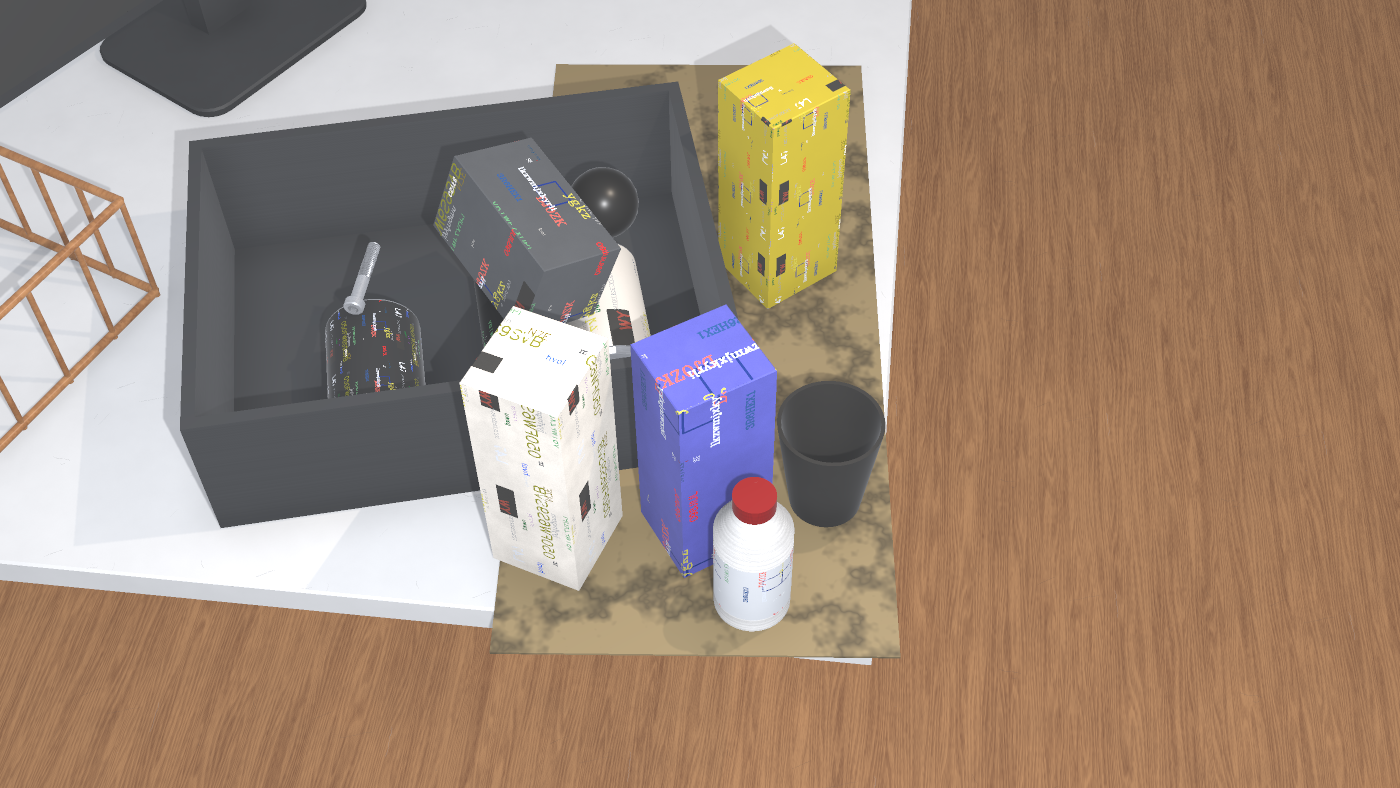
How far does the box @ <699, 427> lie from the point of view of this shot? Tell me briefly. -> Depth: 4 ft.
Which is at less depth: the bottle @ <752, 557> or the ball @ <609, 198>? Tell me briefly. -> Pretty sure it's the bottle.
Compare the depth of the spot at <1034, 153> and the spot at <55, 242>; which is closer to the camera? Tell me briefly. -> The spot at <55, 242> is closer.
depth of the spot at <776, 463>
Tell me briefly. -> That's 4 ft.
